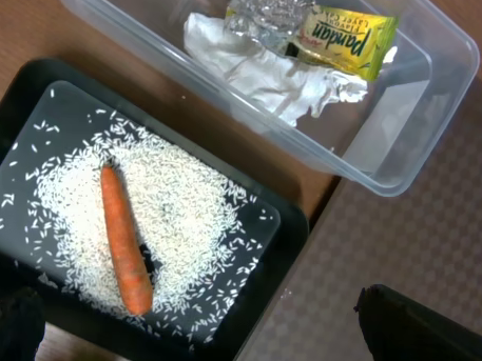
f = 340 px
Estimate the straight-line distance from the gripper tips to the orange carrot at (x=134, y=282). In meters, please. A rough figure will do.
0.21 meters

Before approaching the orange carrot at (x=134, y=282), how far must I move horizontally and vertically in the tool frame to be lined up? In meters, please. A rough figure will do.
0.05 meters to the left, then 0.13 meters down

